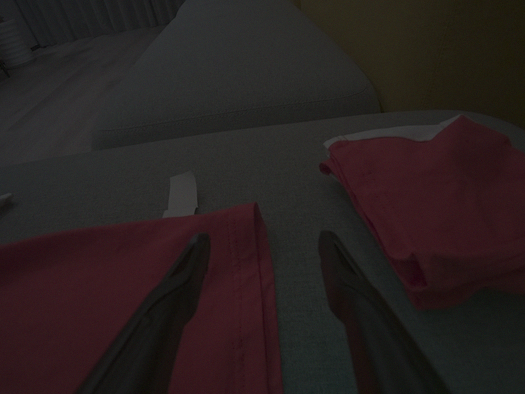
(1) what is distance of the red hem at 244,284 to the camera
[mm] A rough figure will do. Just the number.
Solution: 161
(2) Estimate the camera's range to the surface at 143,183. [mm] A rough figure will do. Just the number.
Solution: 257
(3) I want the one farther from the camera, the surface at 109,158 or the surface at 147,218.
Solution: surface at 109,158
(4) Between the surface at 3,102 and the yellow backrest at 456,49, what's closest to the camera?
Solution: yellow backrest at 456,49
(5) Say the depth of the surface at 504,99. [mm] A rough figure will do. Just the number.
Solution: 416
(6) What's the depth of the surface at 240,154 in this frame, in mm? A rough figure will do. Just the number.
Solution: 288
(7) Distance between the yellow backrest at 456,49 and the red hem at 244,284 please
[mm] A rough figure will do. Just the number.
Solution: 441
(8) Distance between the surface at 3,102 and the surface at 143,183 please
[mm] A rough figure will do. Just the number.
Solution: 2286
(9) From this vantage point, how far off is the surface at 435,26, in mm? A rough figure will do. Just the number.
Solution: 384
